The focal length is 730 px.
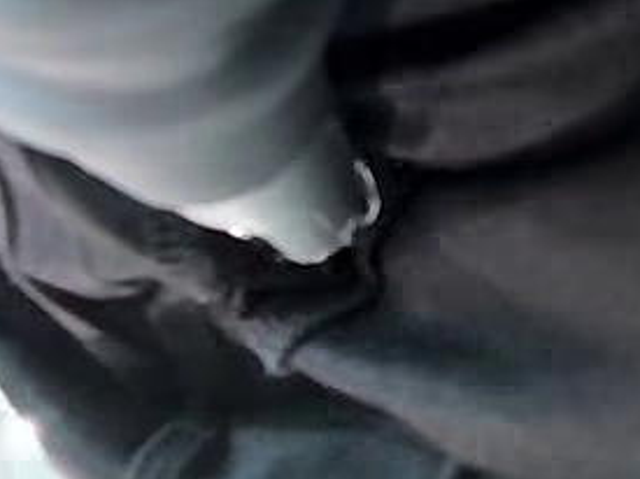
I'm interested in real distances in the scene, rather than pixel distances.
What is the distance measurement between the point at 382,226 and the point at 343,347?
0.067 ft

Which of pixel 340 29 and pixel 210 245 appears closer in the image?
pixel 340 29

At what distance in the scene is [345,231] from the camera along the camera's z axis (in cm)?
10.6

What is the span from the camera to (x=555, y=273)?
0.097m

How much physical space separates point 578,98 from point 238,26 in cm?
4.2

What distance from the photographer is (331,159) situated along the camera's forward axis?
94 millimetres

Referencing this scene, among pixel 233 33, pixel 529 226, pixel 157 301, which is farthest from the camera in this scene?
pixel 157 301

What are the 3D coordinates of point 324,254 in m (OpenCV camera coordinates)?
(0.001, 0.002, 0.109)

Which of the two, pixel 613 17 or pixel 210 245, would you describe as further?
pixel 210 245

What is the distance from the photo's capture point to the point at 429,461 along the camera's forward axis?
12.5 cm

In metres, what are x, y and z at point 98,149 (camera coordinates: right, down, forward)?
(-0.024, -0.010, 0.084)

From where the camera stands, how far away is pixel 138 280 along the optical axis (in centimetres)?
12.7

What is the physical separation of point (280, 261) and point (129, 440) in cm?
4.8

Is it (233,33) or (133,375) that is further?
(133,375)

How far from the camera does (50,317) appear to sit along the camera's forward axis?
14.5 centimetres

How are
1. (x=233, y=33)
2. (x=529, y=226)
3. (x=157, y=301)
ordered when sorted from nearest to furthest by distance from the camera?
(x=233, y=33) → (x=529, y=226) → (x=157, y=301)

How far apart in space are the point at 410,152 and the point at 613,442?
5.0 centimetres

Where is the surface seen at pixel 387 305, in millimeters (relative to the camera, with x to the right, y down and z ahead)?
(10, 10, 113)

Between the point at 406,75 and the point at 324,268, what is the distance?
40 mm

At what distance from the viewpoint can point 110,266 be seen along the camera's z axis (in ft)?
0.405

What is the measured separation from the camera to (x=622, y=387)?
9.9 cm

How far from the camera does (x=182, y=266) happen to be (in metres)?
0.120
